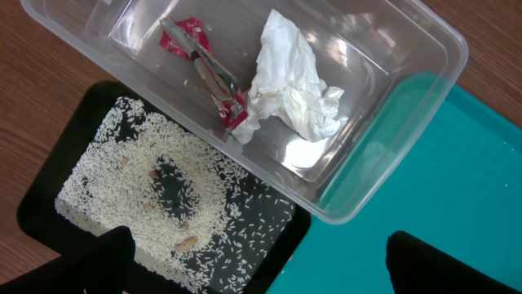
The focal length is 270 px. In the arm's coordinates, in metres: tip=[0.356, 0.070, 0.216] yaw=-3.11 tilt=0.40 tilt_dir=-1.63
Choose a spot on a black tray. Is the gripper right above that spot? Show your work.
Black tray: pixel (44, 224)
Going straight down, the gripper lands at: (253, 166)
Error right in the picture ≈ -0.233 m
Error up in the picture ≈ -0.067 m
Picture right, in the arm's axes = (cos(yaw), sin(yaw)) = (cos(-3.11), sin(-3.11)) = (-1.000, -0.032)
Picture up, in the arm's axes = (-sin(yaw), cos(yaw)) = (0.032, -1.000)
Move = error right * picture right + error up * picture up = -0.233 * (-1.000, -0.032) + (-0.067) * (0.032, -1.000) = (0.231, 0.074) m
New position = tip + move = (0.356, 0.070) + (0.231, 0.074) = (0.587, 0.144) m
Distance to move = sqrt(0.231^2 + 0.074^2) = 0.243 m
Lined up (within 0.02 m)? 0.243 >= 0.02, so no
